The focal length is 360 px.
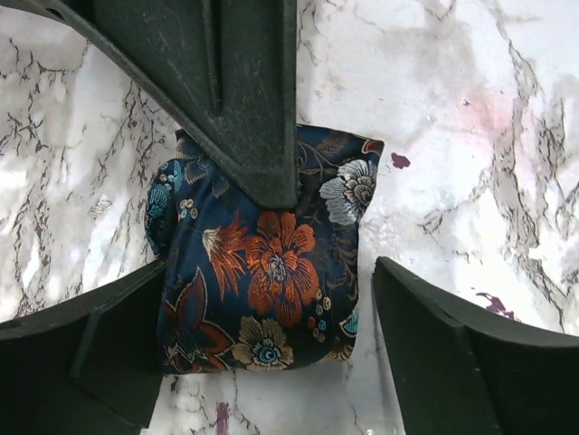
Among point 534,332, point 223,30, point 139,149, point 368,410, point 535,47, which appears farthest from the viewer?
point 535,47

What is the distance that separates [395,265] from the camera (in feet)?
0.418

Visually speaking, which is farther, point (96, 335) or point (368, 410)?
point (368, 410)

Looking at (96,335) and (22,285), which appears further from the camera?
(22,285)

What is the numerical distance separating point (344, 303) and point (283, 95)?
2.50 inches

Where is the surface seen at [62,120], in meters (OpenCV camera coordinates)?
(-0.110, -0.048, 0.168)

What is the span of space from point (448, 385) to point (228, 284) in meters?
0.062

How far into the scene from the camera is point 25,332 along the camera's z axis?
0.068 m

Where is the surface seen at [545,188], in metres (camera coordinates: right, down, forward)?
(0.125, -0.016, 0.173)

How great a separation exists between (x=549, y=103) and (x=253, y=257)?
18.1 centimetres

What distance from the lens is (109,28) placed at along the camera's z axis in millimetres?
96

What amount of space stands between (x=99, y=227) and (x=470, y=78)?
199 mm

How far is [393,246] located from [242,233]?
0.082m

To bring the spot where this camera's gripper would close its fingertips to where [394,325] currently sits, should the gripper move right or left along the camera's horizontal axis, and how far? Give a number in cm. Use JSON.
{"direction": "right", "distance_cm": 4.0}

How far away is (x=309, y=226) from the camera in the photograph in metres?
0.109

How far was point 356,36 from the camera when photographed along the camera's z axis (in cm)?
18.8

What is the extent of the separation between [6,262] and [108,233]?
4.4cm

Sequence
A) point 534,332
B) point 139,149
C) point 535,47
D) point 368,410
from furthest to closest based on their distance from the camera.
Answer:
point 535,47 > point 139,149 > point 368,410 > point 534,332

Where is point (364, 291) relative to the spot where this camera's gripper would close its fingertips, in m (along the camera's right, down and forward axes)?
(0.038, 0.012, 0.008)

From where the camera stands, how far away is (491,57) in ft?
0.620

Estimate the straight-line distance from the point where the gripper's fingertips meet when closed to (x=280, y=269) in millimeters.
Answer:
45

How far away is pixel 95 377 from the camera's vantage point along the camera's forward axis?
8.3 cm

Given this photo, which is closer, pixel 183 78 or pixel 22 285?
pixel 183 78

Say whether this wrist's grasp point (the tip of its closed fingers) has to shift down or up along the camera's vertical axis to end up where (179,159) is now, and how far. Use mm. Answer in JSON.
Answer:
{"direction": "up", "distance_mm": 39}

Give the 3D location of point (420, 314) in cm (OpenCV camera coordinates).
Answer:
(3.4, 2.4, 9.3)

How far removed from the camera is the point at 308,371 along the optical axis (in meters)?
0.148

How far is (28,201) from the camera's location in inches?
6.24
